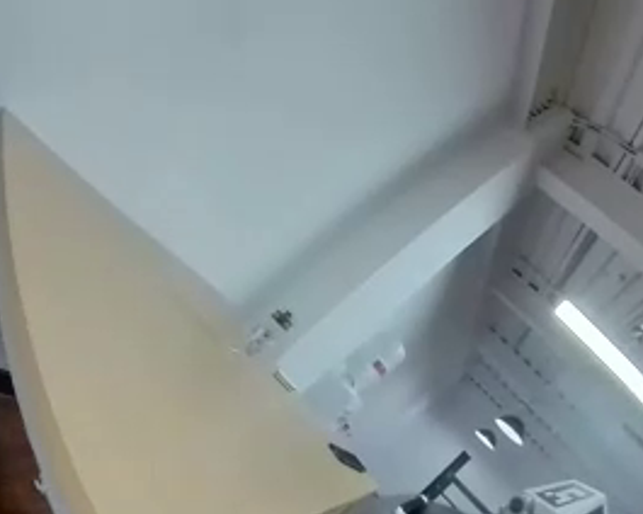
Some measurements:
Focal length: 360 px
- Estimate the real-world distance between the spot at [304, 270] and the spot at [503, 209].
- 1.26 metres
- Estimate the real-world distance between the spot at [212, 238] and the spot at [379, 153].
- 0.74 metres
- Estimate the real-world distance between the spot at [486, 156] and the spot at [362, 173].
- 0.73 metres
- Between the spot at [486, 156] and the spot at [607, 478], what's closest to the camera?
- The spot at [486, 156]
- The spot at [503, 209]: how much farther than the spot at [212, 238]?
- 0.79 metres
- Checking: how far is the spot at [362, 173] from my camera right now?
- 1.58 metres
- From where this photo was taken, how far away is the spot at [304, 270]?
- 1.77 metres
